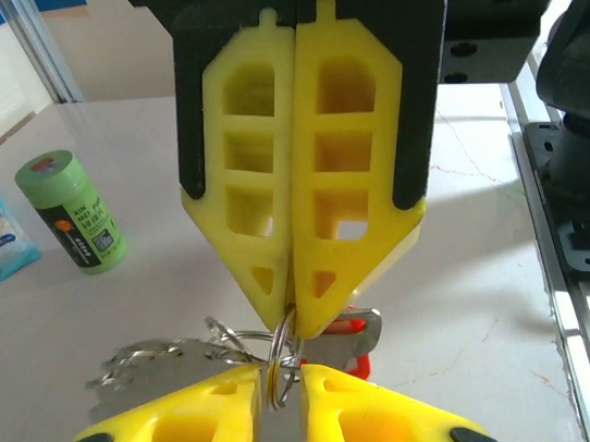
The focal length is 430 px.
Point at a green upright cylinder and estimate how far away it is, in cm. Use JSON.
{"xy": [71, 212], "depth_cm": 35.1}
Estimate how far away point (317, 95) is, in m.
0.080
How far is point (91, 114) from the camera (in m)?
0.673
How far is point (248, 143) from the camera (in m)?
0.088
